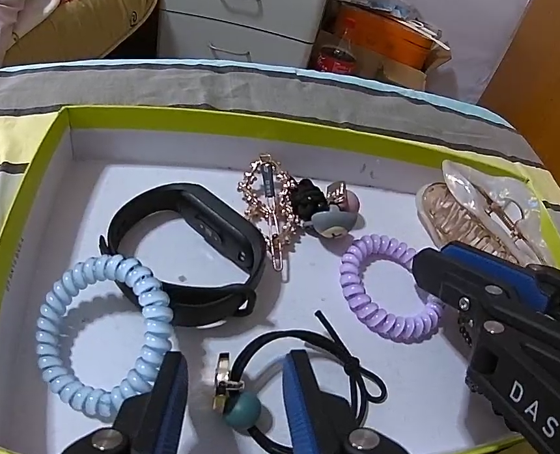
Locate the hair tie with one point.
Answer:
(355,366)

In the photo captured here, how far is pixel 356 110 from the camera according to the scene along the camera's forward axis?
278 millimetres

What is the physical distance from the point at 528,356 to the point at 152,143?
0.587ft

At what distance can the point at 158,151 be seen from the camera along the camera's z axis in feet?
0.62

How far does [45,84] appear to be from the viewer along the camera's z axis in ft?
0.72

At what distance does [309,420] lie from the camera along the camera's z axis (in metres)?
0.09

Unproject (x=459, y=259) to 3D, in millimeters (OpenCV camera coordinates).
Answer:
(77, 12, 158)

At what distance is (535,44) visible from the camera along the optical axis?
3.031ft

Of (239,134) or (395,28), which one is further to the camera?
(395,28)

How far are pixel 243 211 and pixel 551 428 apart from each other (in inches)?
6.06

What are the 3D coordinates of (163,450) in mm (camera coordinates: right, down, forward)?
(-25, 49, 75)

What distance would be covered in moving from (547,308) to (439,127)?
0.20m

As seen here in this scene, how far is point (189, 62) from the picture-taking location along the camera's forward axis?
266 millimetres

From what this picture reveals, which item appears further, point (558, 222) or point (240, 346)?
point (558, 222)

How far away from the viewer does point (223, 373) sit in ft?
0.43

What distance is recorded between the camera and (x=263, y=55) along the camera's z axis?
923 millimetres

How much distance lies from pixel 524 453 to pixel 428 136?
0.23 m

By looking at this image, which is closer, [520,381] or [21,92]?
[520,381]
